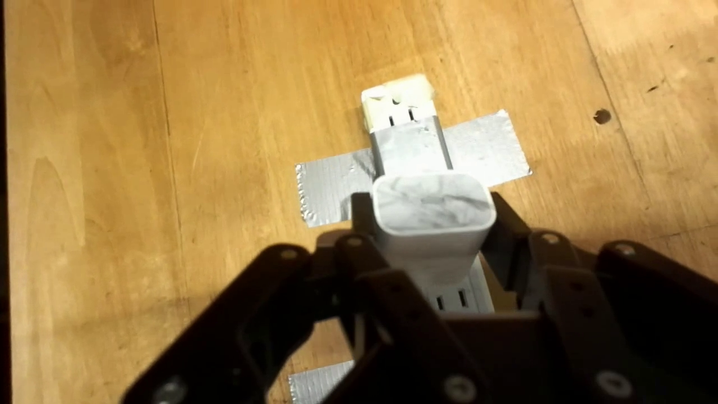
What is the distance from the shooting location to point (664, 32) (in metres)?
0.280

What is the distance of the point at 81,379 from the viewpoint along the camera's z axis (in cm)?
30.2

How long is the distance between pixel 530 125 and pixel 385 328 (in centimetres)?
24.4

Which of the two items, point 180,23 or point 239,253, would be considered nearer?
point 239,253

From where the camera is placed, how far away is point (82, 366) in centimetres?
30.4

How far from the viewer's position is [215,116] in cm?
33.3

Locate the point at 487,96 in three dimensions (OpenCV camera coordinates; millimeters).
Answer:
(91, -77, 296)

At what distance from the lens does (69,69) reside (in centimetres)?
37.6

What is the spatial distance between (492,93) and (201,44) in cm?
24.5

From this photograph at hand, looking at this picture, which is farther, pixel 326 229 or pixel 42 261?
pixel 42 261

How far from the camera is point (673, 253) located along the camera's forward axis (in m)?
0.249

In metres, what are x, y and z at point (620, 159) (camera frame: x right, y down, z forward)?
(0.169, -0.029, 0.267)

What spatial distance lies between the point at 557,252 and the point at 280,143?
241 millimetres

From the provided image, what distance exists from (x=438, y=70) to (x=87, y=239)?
1.000ft

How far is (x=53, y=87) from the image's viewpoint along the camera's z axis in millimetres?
375

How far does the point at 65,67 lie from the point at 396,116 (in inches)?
12.56

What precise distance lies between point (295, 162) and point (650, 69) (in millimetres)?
253

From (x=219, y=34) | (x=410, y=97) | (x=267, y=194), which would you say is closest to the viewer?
(x=410, y=97)

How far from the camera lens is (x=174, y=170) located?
328mm

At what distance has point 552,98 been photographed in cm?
28.6

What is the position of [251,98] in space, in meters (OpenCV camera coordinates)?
(-0.087, -0.085, 0.331)

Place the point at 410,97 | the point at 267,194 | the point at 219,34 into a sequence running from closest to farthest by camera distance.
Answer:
1. the point at 410,97
2. the point at 267,194
3. the point at 219,34
